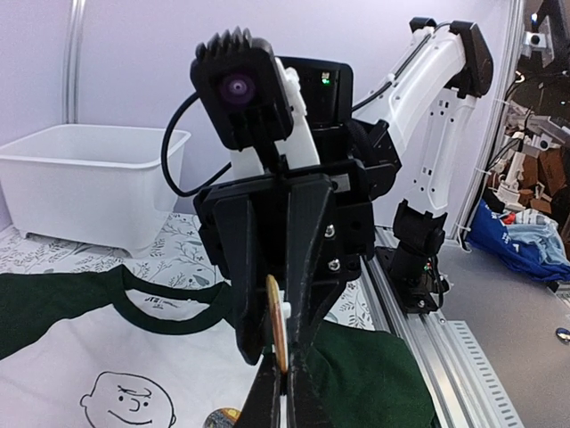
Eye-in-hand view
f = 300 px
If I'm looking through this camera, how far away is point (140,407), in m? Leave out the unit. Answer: 0.232
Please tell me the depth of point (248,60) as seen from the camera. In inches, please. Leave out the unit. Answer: 4.5
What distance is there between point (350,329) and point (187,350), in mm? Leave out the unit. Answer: 215
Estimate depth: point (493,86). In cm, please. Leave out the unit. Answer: 57.3
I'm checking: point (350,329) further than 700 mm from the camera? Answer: Nope
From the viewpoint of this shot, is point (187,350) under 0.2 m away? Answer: Nope
